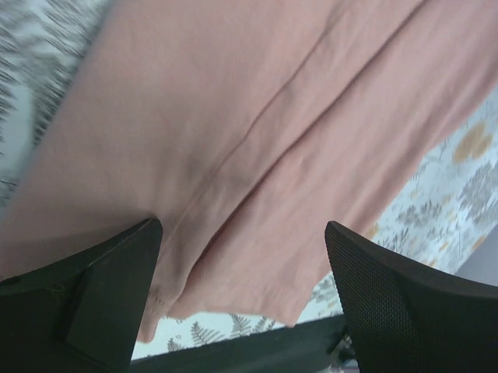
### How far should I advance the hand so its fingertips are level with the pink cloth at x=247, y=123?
about 0.04 m

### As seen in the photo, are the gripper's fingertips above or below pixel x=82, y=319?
above

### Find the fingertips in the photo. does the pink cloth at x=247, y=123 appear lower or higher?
higher

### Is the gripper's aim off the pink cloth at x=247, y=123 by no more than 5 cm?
yes

